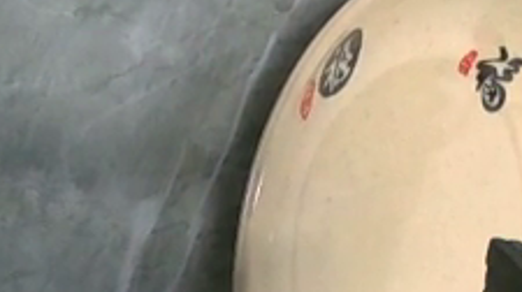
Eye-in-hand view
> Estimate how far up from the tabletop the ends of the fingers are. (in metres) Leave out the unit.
0.046
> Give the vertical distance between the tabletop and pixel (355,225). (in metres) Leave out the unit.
0.000
